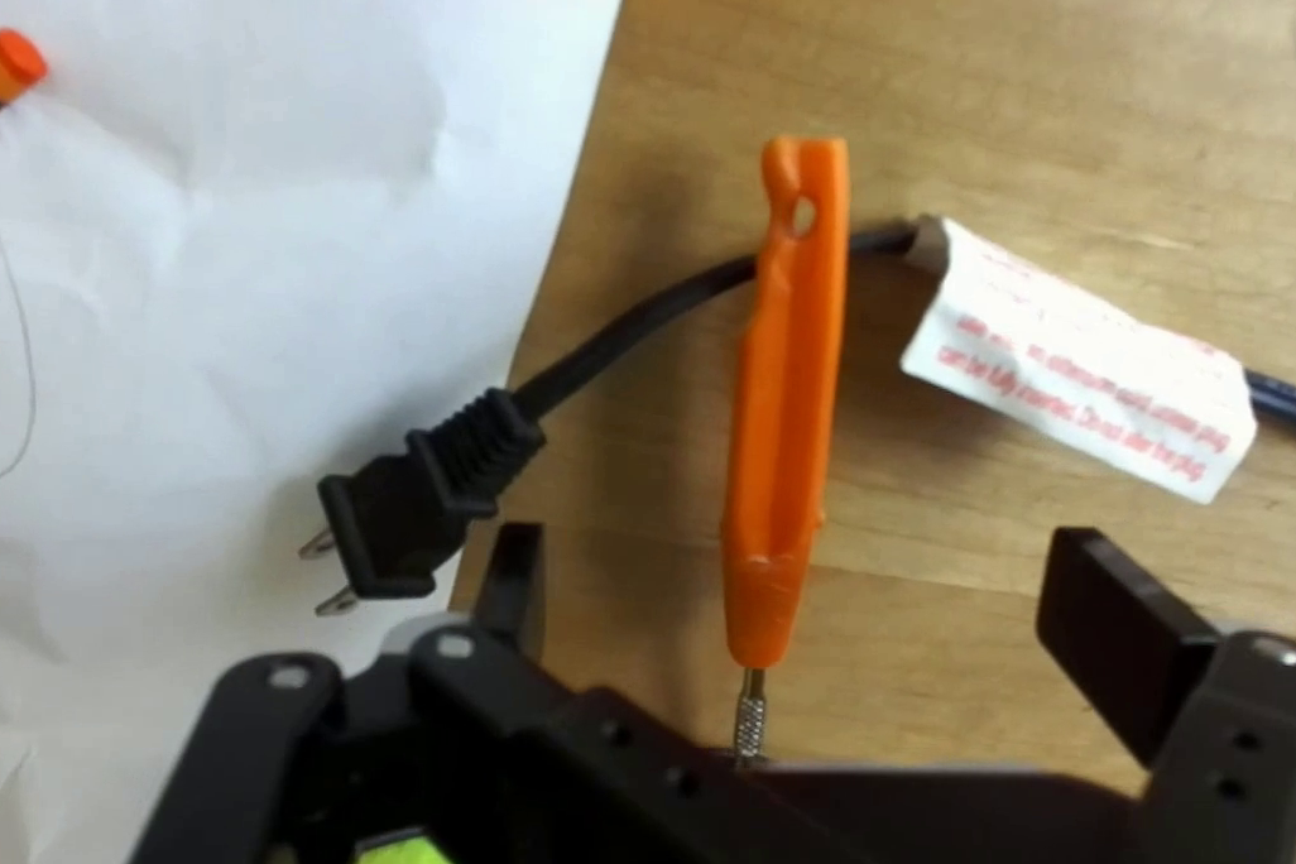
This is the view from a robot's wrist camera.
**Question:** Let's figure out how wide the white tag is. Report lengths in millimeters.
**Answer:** 25 millimetres.

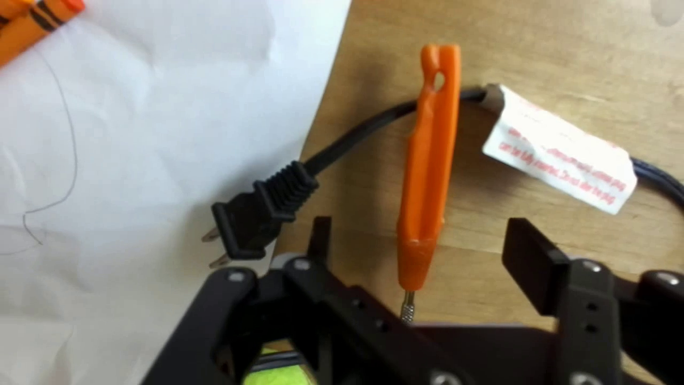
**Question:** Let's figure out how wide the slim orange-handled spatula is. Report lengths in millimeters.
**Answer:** 17 millimetres.

